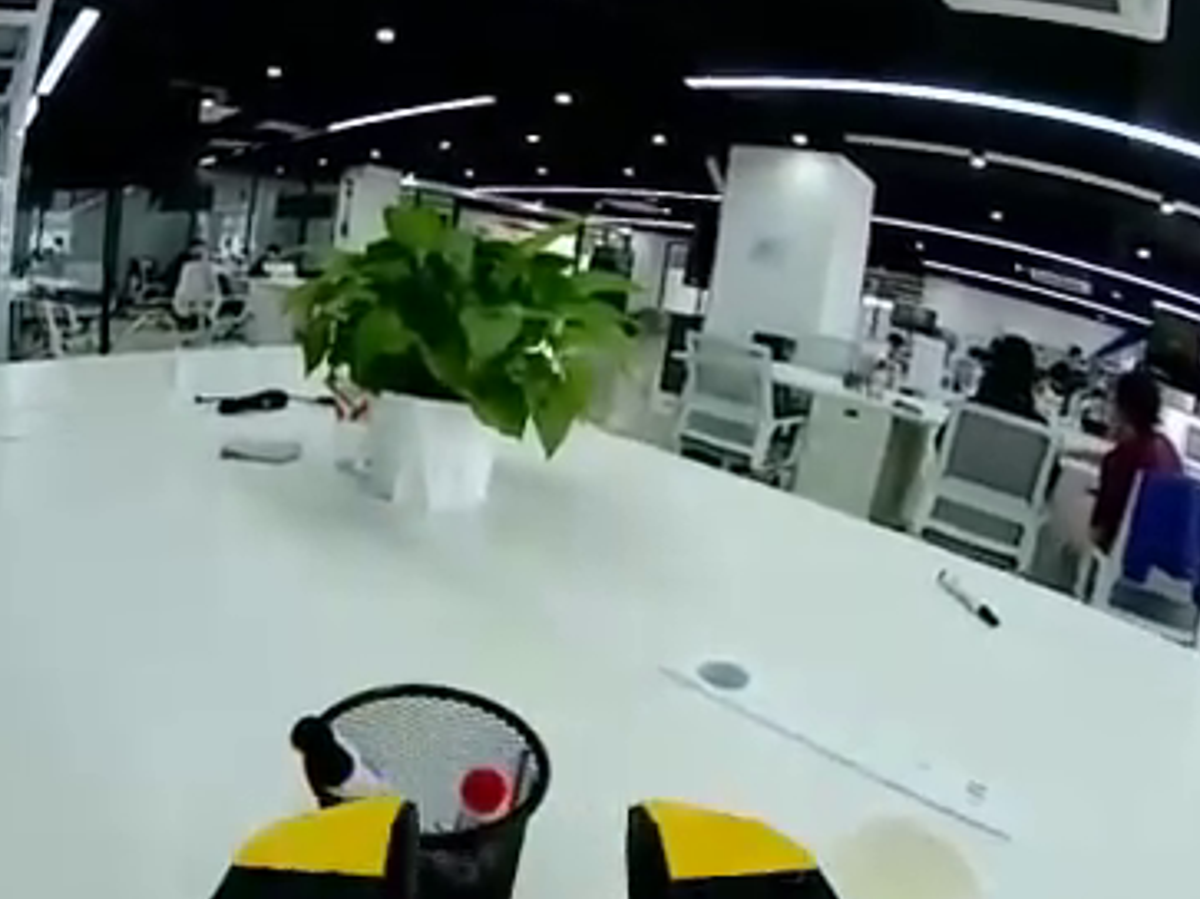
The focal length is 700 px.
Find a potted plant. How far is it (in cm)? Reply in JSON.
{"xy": [471, 332], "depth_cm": 60.7}
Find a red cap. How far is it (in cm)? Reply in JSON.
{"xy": [487, 791], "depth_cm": 19.7}
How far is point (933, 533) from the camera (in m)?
2.272
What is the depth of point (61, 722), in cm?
33.5
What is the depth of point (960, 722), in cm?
44.4
